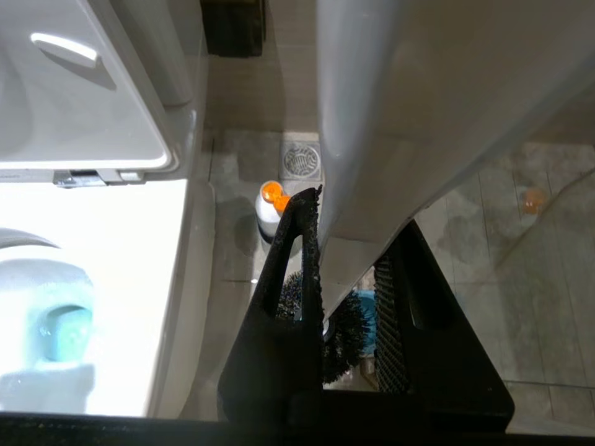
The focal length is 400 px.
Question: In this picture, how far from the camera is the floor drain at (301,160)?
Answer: 92.3 cm

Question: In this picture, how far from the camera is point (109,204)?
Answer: 43.9 cm

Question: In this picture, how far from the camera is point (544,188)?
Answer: 90.4 cm

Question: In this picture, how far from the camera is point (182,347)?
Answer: 48.1 cm

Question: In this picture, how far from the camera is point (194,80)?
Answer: 44.9 cm

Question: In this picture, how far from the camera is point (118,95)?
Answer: 32.9 cm

